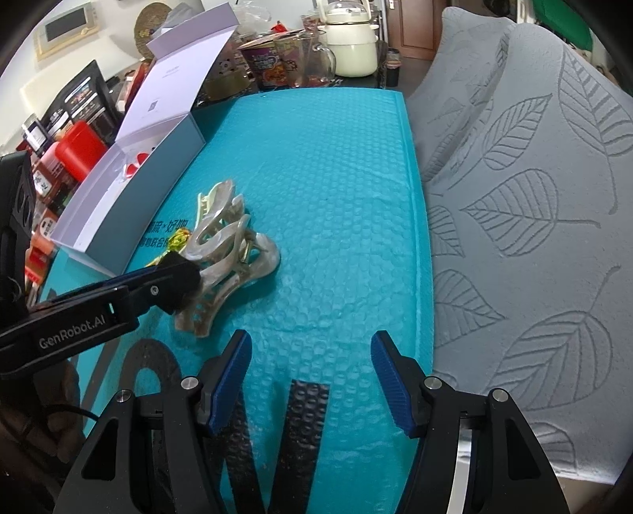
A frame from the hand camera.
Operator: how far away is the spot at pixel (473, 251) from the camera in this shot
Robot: Approximately 0.233 metres.
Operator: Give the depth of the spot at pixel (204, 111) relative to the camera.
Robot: Approximately 0.346 metres.
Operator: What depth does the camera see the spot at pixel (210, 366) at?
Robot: Approximately 0.083 metres.
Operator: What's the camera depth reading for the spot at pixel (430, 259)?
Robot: Approximately 0.155 metres.
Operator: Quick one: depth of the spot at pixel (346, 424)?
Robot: Approximately 0.117 metres.
